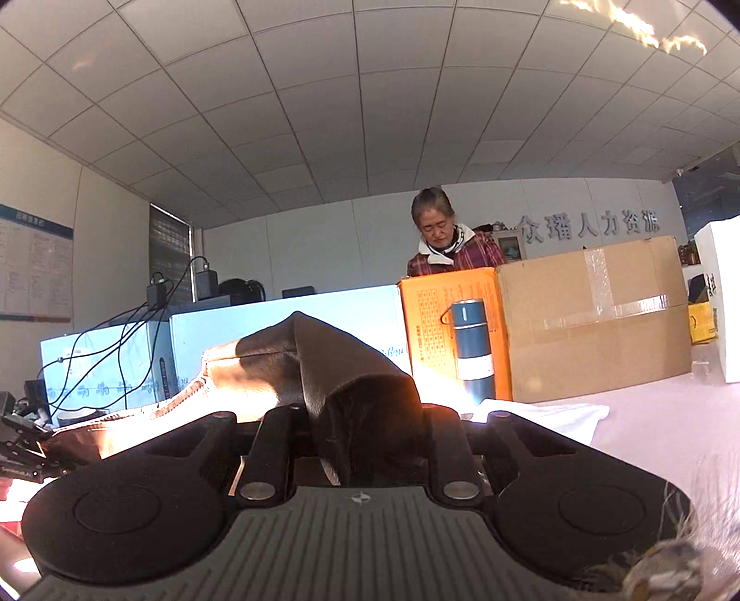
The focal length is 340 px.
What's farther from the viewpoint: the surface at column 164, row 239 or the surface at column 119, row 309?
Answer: surface at column 164, row 239
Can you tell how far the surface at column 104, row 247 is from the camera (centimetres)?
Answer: 247
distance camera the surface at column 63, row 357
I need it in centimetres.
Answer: 62
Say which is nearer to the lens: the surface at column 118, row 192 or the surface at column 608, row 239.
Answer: surface at column 118, row 192
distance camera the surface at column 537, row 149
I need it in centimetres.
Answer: 326
